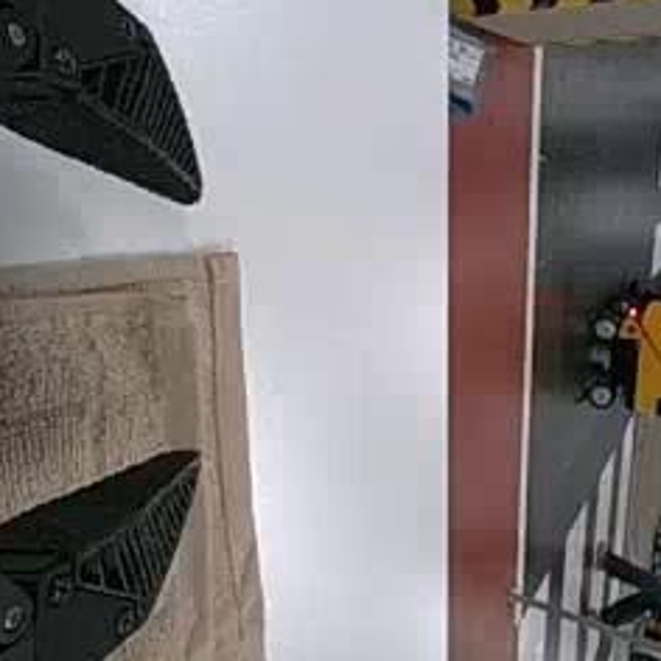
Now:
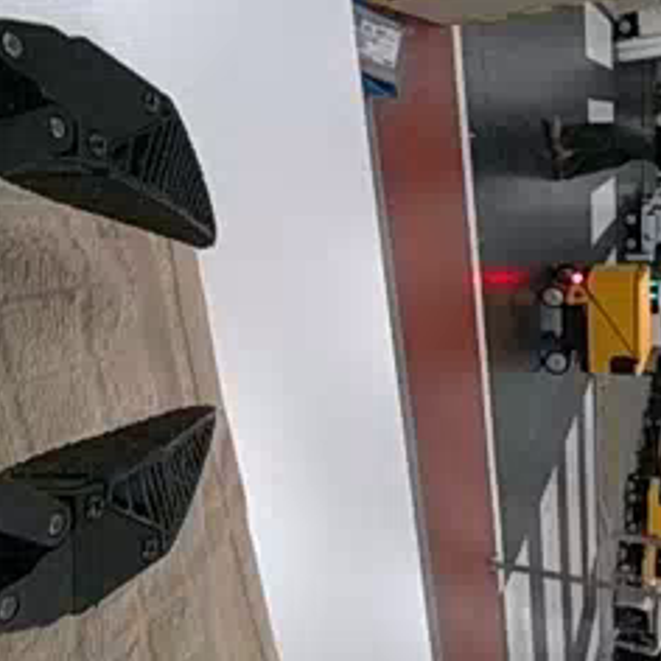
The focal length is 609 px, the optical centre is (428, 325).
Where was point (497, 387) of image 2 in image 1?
[537, 414]
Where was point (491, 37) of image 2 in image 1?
[573, 61]
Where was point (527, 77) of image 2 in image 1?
[605, 102]
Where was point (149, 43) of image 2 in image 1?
[217, 96]
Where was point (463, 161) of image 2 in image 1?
[530, 183]
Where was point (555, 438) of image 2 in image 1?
[591, 472]
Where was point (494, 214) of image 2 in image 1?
[555, 237]
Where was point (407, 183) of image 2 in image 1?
[471, 202]
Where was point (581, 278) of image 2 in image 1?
[636, 313]
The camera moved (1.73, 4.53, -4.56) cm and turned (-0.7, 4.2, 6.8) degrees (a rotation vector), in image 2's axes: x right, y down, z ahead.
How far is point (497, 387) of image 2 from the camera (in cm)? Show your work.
In image 1: (537, 414)
Lens distortion: small
With the camera's turn undone = (537, 414) rotated by (0.7, -4.2, -6.8) degrees = (501, 395)
Shift in y = 395 - 387 = 8 px, too small to triangulate
Depth ≈ 353.0 cm
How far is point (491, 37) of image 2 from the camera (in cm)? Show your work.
In image 1: (573, 61)
Lens distortion: small
With the camera's turn undone = (573, 61) rotated by (0.7, -4.2, -6.8) degrees = (495, 43)
Shift in y = 43 - 37 = 6 px, too small to triangulate
Depth ≈ 329.3 cm
